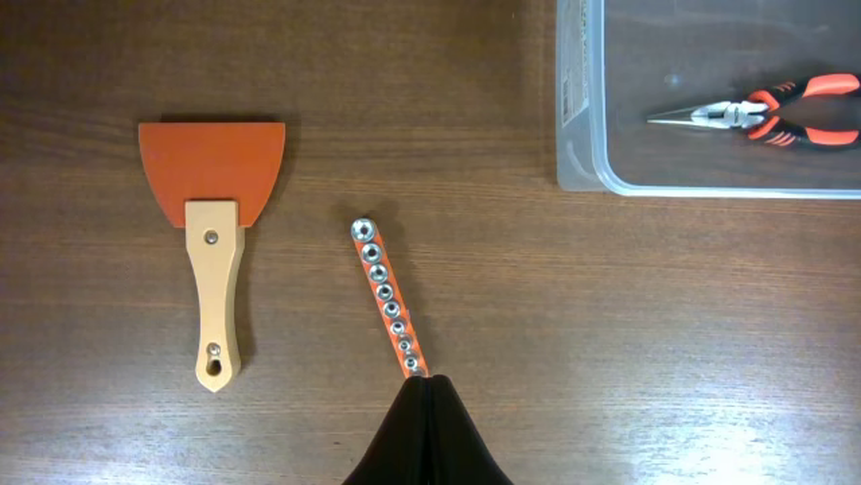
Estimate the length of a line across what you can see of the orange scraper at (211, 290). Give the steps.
Actual span ≈ 18.0 cm
Edges: (211, 123), (211, 390)
Span in the image = 390 - 123 = 267 px
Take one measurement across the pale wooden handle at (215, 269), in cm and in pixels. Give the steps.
Actual span ≈ 12.8 cm
Edges: (215, 201), (215, 391)
Span in the image = 391 - 201 = 190 px
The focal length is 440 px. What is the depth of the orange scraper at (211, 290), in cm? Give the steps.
Depth = focal length * actual span / span in the image = 440 * 18.0 / 267 = 29.7 cm
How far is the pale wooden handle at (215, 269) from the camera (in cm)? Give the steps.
Depth = focal length * actual span / span in the image = 440 * 12.8 / 190 = 29.6 cm
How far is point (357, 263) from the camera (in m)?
0.31
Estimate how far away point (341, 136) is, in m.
0.31
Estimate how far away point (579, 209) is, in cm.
31.5
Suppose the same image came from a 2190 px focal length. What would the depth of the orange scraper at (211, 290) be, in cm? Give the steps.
Depth = focal length * actual span / span in the image = 2190 * 18.0 / 267 = 147.6 cm
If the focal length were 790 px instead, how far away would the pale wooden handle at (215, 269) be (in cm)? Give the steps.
Depth = focal length * actual span / span in the image = 790 * 12.8 / 190 = 53.2 cm
